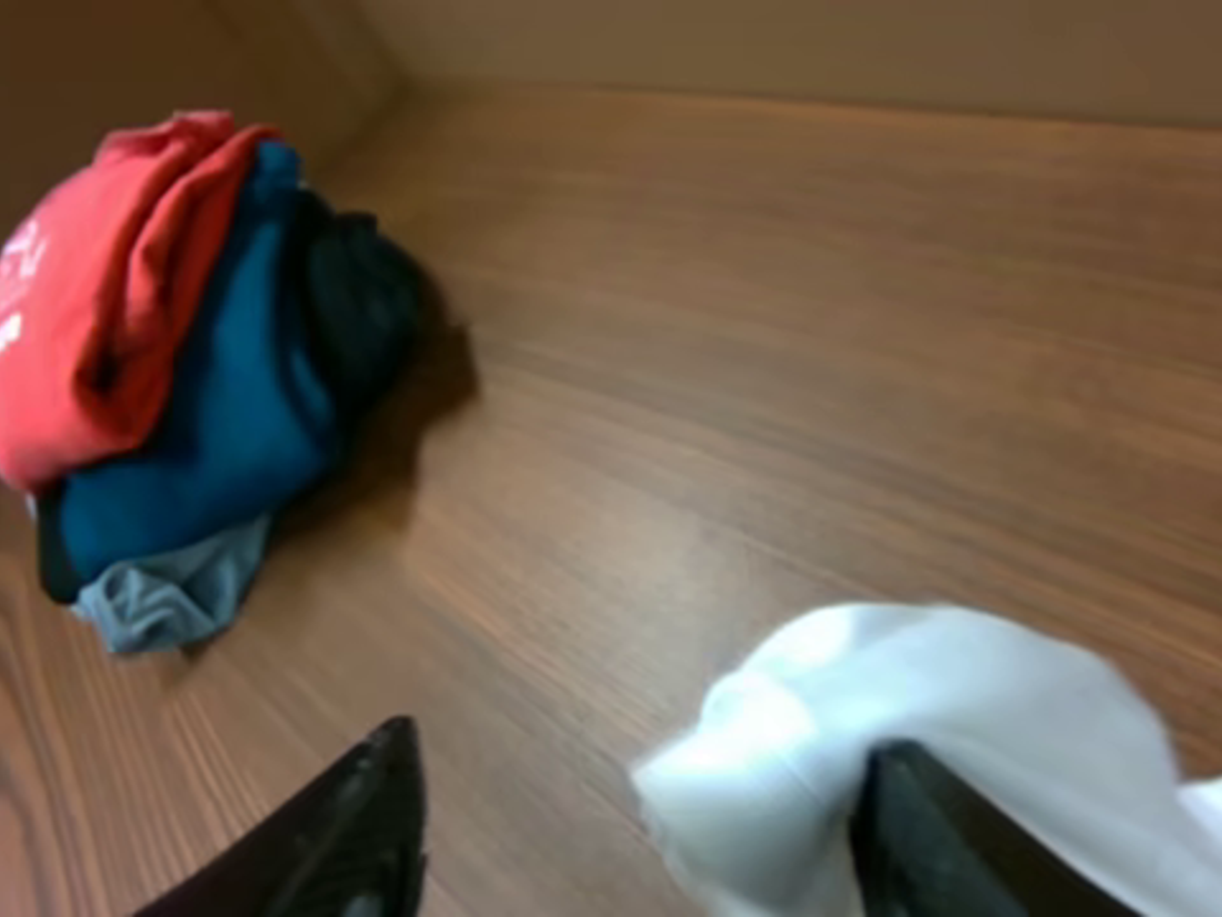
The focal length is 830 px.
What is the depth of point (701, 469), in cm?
38.8
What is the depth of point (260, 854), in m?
0.06
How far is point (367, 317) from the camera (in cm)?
46.7
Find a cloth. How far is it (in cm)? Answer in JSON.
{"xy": [82, 301], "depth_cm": 40.4}
